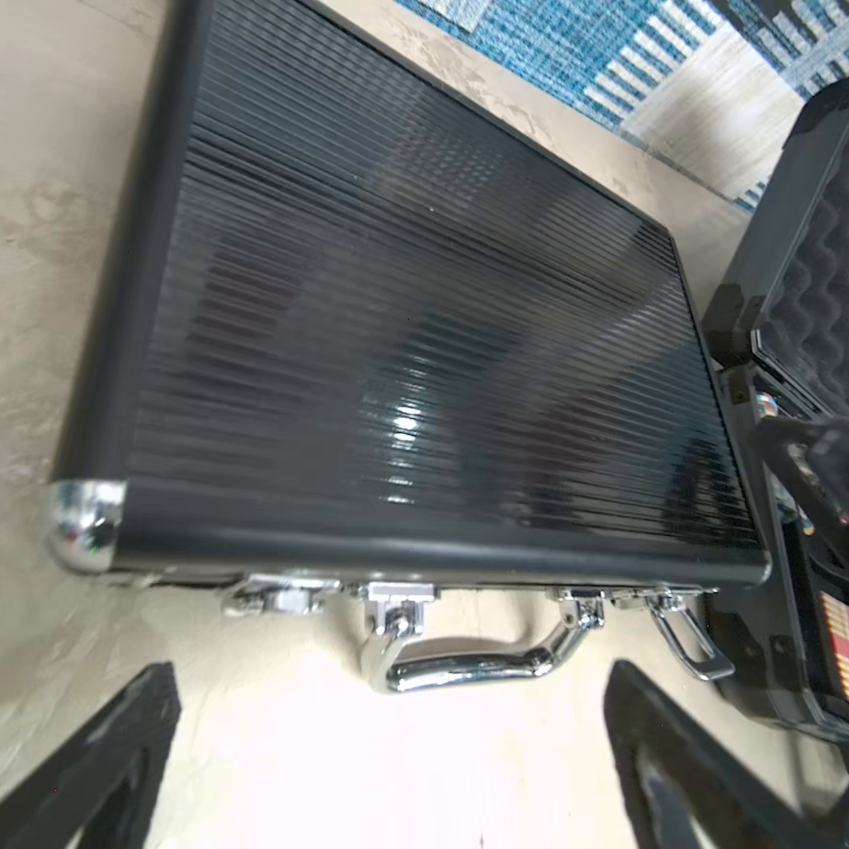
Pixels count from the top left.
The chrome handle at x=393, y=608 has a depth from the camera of 15.9 cm.
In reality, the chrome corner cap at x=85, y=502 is 1.5 cm wide.
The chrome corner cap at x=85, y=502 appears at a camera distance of 10.1 cm.
